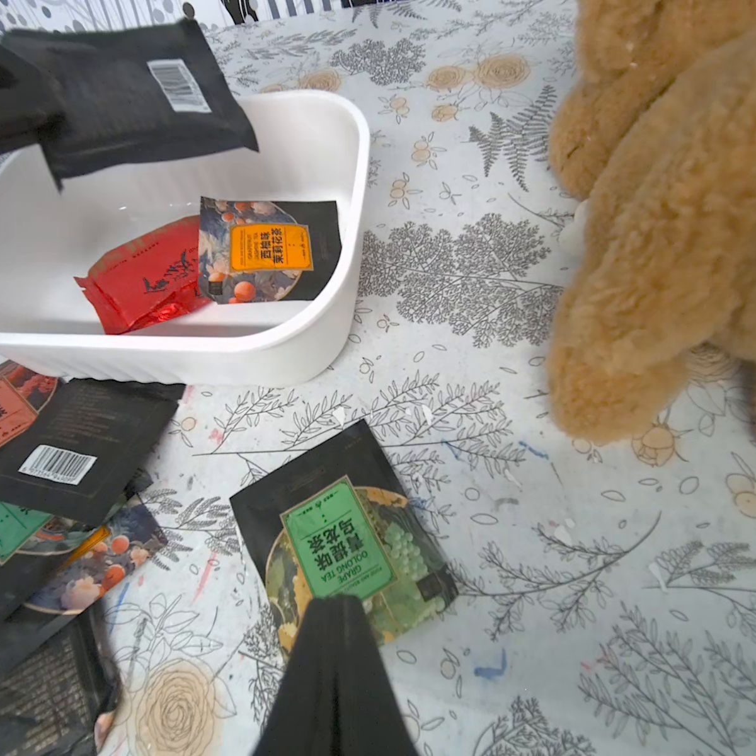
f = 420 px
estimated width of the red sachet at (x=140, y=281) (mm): 67
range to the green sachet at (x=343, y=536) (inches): 7.7
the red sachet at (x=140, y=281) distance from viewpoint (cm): 25.4
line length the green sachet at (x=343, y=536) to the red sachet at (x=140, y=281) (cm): 18.1
